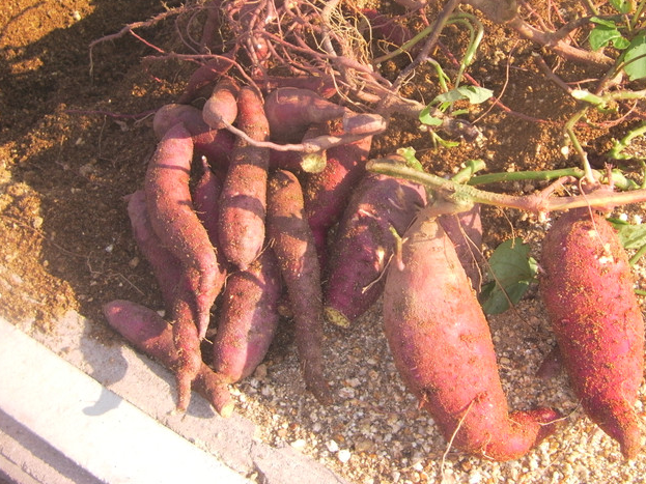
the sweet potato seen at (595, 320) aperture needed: 2.5 inches
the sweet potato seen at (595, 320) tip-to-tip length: 7.4 inches
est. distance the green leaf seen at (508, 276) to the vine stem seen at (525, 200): 3.3 inches
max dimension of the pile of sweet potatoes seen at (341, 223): 18.3 inches
